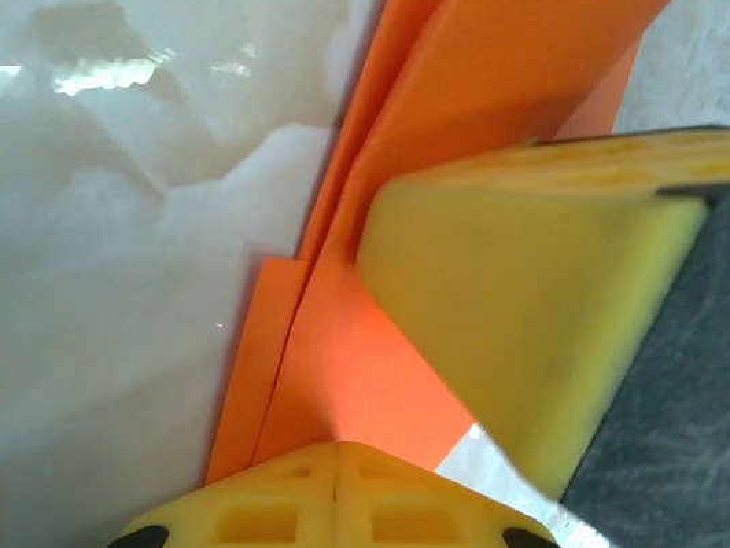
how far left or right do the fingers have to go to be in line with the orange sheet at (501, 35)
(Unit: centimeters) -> 2.3 centimeters right
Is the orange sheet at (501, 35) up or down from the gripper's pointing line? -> up
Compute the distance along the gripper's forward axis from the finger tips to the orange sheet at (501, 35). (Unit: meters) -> about 0.014 meters
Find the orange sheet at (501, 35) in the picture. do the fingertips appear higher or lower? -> lower
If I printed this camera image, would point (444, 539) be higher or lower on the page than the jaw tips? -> lower
